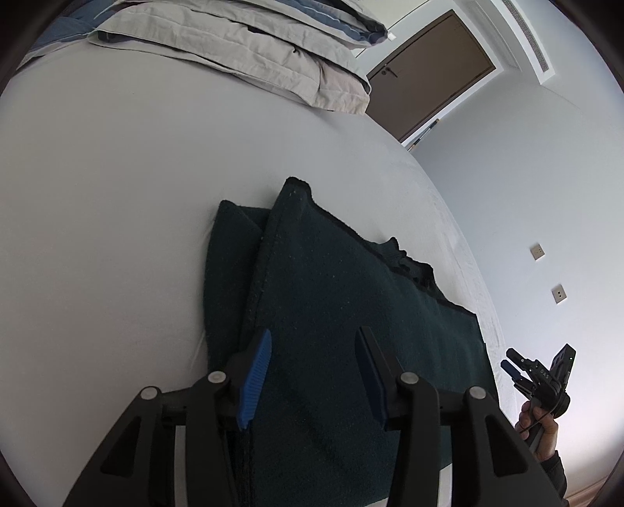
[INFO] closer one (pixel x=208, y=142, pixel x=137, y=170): pixel x=137, y=170
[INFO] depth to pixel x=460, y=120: 72.2 in
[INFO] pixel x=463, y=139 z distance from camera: 69.4 in
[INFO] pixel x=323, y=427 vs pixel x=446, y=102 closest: pixel x=323, y=427
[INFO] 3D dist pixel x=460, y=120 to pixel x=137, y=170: 113.1 in
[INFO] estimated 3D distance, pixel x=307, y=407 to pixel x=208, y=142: 9.8 in
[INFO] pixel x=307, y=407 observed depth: 4.9 in
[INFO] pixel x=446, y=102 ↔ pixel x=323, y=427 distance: 123.4 in
